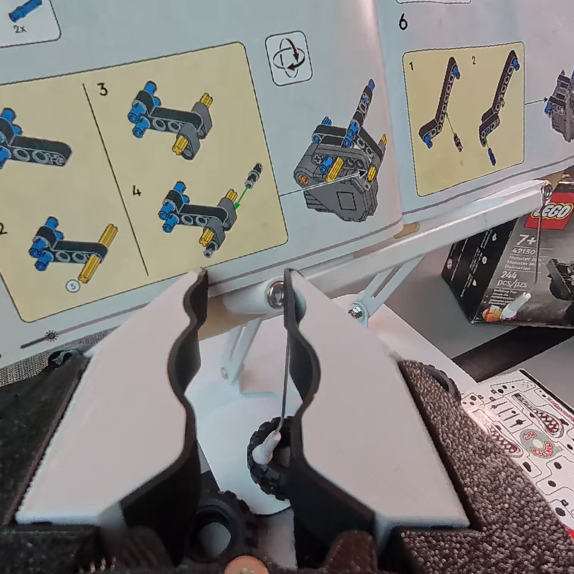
The estimated depth of pixel (290, 518) from the camera is 0.249 m.
The estimated depth of pixel (182, 49) from the camera is 0.140 m.
The estimated depth of pixel (43, 297) from the camera is 0.125 m.
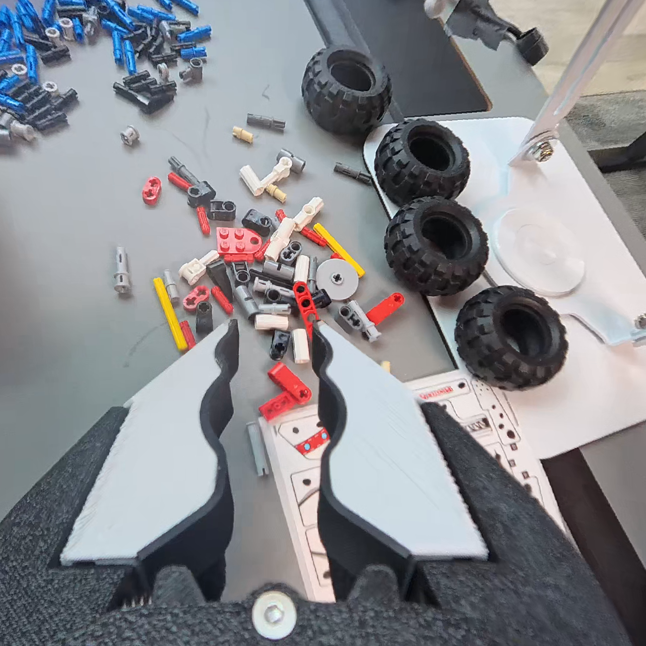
The estimated depth of pixel (631, 292) from the camera is 0.285 m.
The estimated depth of pixel (266, 572) from the camera is 0.149 m.
The estimated depth of pixel (71, 263) from the camera is 0.179 m.
